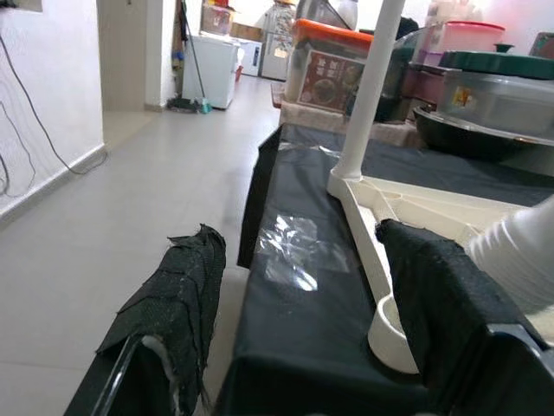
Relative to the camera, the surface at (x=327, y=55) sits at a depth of 49.0 inches.
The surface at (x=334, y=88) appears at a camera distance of 51.0 inches.
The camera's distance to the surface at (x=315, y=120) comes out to 51.4 inches.
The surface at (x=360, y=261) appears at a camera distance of 16.3 inches.
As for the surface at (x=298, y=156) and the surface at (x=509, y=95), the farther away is the surface at (x=509, y=95).
